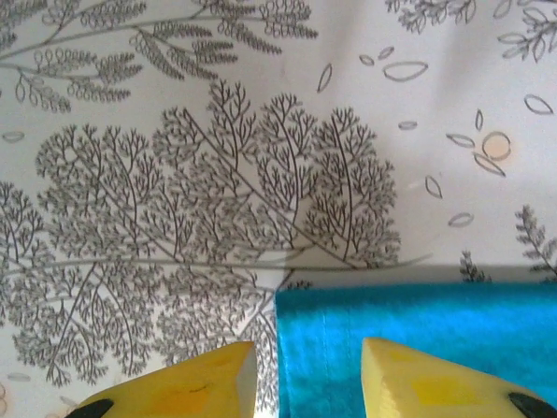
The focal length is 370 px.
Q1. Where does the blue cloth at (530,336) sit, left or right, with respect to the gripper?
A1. Right for the blue cloth.

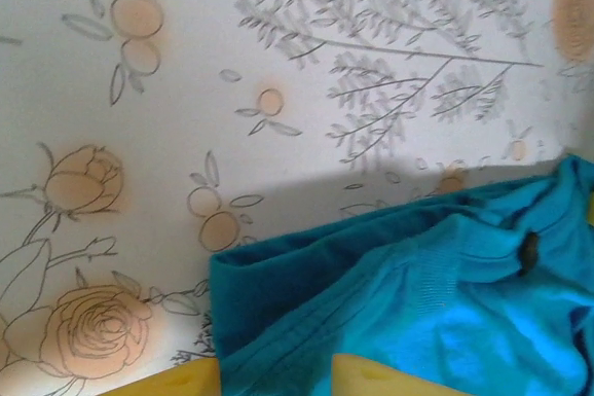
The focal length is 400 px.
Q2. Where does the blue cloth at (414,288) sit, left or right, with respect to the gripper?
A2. Right for the blue cloth.

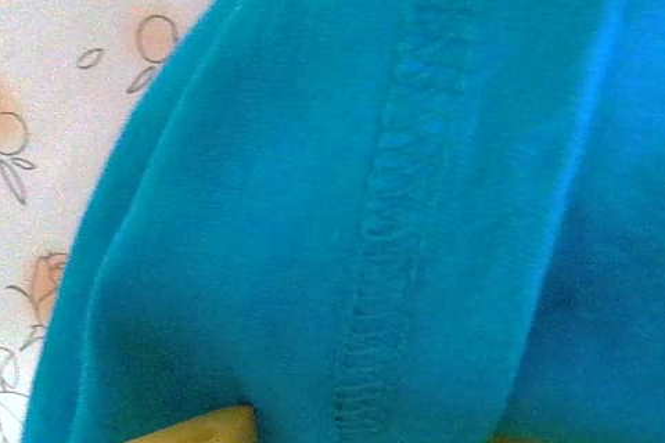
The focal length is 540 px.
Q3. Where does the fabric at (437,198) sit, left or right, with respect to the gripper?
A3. Right for the fabric at (437,198).

